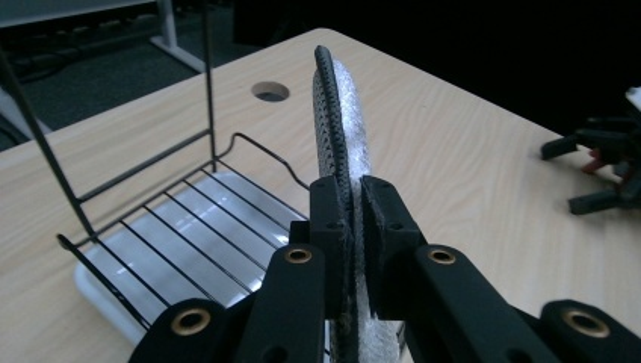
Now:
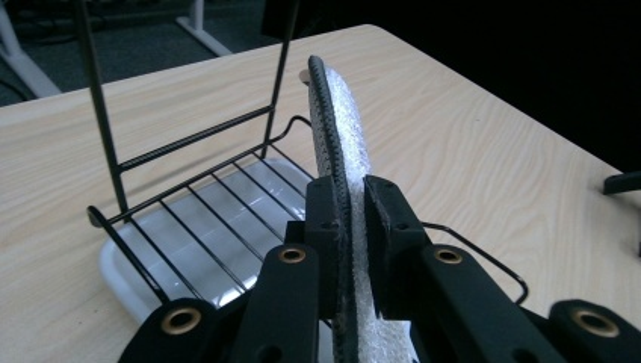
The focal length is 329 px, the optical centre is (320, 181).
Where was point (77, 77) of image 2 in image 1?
[61, 110]
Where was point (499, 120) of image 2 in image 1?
[445, 103]
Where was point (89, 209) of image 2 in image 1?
[58, 237]
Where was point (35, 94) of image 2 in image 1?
[22, 132]
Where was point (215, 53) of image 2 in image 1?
[192, 68]
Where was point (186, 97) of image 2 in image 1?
[146, 126]
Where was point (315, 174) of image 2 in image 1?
[265, 180]
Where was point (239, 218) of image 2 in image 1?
[192, 229]
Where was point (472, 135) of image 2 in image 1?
[417, 122]
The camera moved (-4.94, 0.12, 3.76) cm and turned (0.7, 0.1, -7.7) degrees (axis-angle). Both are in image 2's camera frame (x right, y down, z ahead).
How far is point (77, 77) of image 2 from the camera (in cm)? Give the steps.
Match in image 1: (61, 110)
Lens distortion: small
Corrected for the turn = (61, 110) rotated by (-0.7, -0.1, 7.7) degrees = (72, 80)
Parallax in x = 72 - 77 = -5 px, too small to triangulate
Estimated depth ≈ 136.6 cm
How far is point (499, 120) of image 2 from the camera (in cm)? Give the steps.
Match in image 1: (445, 103)
Lens distortion: small
Corrected for the turn = (445, 103) rotated by (-0.7, -0.1, 7.7) degrees = (453, 125)
Parallax in x = 453 - 499 = -46 px
Pixels from centre = 453 - 320 = 133 px
Depth = (focal length · move right - pixels from centre · move ahead) / parallax = (329 · (-4.94) - 133 · 3.76) / (-46) = (-1625.26 - 500.08) / (-46) = -2125.34 / (-46) = 46.2 cm
